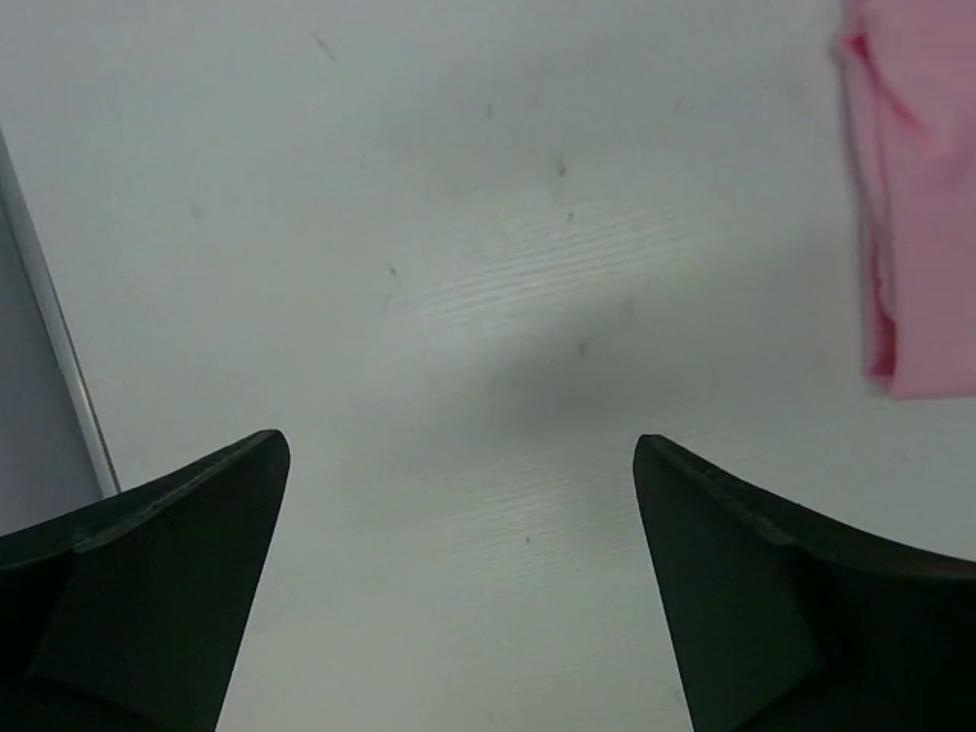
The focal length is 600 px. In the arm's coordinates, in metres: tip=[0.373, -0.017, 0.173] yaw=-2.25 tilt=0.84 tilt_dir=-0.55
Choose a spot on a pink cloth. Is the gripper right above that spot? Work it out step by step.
Pink cloth: at (906, 49)
Spot straight below the gripper: (516, 394)
Gap right in the picture ~ 0.164 m
Gap up in the picture ~ 0.149 m
Picture right, in the arm's axes = (cos(yaw), sin(yaw)) = (cos(-2.25), sin(-2.25)) = (-0.628, -0.778)
Picture up, in the arm's axes = (-sin(yaw), cos(yaw)) = (0.778, -0.628)
Move = gap right * picture right + gap up * picture up = 0.164 * (-0.628, -0.778) + 0.149 * (0.778, -0.628) = (0.013, -0.221) m
New position = tip + move = (0.373, -0.017) + (0.013, -0.221) = (0.386, -0.238) m
Distance to move = sqrt(0.013**2 + (-0.221)**2) = 0.221 m
Lined up (within 0.02 m)? 0.221 >= 0.02, so no
